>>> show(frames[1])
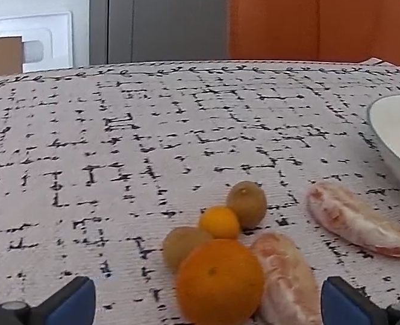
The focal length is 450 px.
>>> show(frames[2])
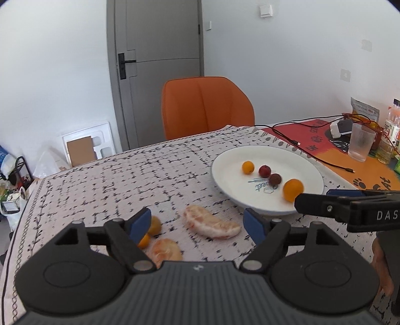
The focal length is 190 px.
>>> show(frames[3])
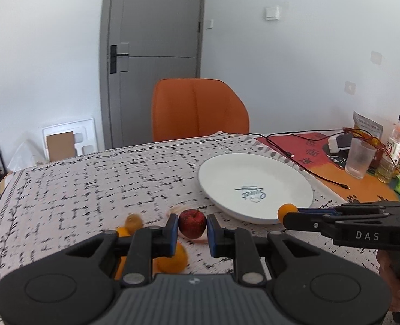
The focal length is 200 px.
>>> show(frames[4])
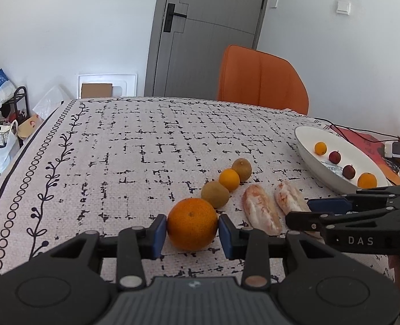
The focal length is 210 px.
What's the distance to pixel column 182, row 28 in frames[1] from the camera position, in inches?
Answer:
67.8 inches.
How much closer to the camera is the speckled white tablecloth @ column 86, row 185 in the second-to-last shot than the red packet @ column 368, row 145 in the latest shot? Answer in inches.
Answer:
9.7 inches.
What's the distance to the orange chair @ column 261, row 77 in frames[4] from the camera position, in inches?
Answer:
32.5 inches.
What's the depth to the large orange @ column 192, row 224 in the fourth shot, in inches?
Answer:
5.3 inches.
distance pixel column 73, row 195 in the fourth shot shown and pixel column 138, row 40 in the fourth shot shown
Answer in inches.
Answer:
60.4 inches.
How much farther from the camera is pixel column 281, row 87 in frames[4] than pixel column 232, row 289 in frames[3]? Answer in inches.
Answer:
31.5 inches.
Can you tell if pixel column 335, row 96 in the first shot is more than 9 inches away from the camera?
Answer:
Yes.
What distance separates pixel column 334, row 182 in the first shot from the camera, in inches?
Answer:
12.6 inches.
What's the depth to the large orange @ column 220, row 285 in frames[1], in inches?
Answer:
7.5 inches.
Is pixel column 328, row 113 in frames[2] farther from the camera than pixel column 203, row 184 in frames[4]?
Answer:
Yes.
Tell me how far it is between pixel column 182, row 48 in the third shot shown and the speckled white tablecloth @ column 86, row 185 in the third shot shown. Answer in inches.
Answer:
63.8 inches.
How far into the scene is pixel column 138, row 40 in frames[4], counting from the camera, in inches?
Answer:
53.0 inches.
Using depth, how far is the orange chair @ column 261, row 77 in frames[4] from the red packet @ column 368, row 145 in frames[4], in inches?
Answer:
20.1 inches.
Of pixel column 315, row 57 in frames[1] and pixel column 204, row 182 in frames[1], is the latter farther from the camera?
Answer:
No.
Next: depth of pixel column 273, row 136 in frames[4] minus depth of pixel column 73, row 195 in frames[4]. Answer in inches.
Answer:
8.1 inches.
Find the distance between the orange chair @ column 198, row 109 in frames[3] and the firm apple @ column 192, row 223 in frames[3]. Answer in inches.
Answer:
31.4 inches.
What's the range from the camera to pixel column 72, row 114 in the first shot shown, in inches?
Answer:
15.1 inches.
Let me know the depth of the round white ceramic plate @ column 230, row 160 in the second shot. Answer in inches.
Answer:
14.4 inches.
